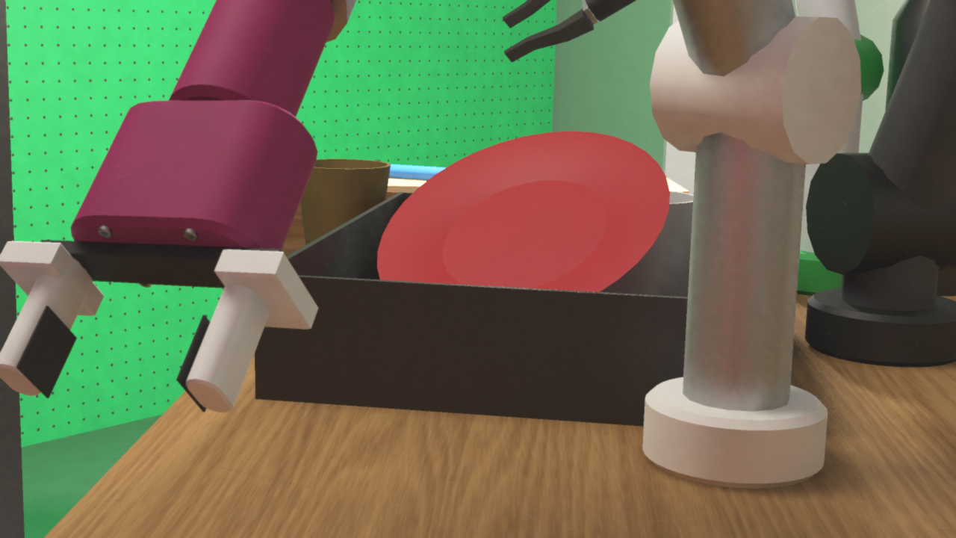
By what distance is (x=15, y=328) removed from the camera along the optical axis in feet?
1.507

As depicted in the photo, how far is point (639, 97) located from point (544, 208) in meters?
3.929

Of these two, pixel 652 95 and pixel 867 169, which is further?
pixel 867 169

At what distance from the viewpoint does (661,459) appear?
2.266ft

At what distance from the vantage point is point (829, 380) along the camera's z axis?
0.883m

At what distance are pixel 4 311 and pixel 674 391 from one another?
2.826ft

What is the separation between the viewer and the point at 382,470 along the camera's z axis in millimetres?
685

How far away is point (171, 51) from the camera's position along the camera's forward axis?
3.807 meters

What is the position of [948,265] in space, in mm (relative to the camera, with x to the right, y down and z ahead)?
(328, -2, 952)

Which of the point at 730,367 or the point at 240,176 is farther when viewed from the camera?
the point at 730,367

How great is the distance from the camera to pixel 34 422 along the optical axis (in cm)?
365.0

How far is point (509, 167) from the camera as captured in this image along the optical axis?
1.016 metres

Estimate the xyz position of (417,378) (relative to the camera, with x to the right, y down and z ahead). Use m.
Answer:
(-0.035, 0.063, 0.788)

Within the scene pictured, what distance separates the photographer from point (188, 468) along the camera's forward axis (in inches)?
26.80

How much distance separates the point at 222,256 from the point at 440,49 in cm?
422.4

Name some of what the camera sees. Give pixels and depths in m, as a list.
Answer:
- plate [531, 216]: 0.972 m

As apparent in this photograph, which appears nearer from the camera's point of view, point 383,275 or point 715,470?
point 715,470

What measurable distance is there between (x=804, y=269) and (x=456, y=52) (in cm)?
360.3
